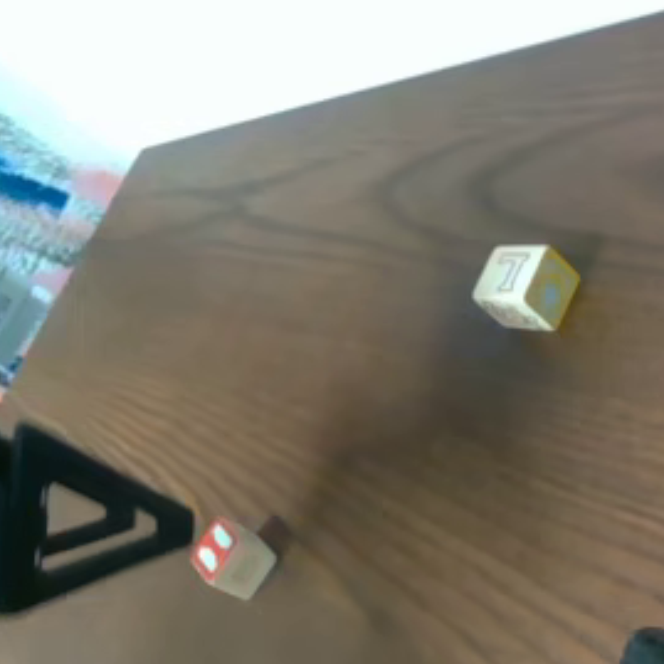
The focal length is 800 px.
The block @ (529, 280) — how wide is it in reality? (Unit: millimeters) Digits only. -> 40
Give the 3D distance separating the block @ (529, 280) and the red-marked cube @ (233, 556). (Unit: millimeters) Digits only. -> 205
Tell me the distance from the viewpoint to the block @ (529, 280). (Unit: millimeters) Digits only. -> 359
